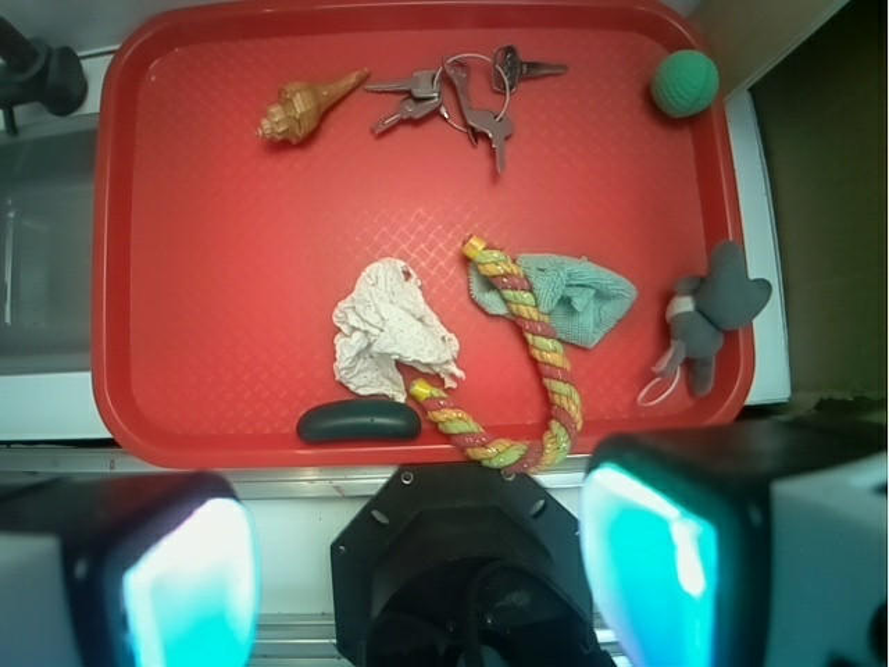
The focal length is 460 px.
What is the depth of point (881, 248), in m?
0.227
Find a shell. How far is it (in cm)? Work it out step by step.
Pixel: (309, 107)
Opposite edges: (292, 82), (325, 114)
Size in pixels = √((325 − 292)² + (114 − 82)²) = 46 px
Actual size ≈ 2.6 cm
Depth = focal length × actual size ÷ size in pixels = 460 × 2.6 ÷ 46 = 26.0 cm
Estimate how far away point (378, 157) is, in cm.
29.2
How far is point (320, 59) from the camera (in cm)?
29.7
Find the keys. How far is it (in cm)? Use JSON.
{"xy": [463, 95], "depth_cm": 29.1}
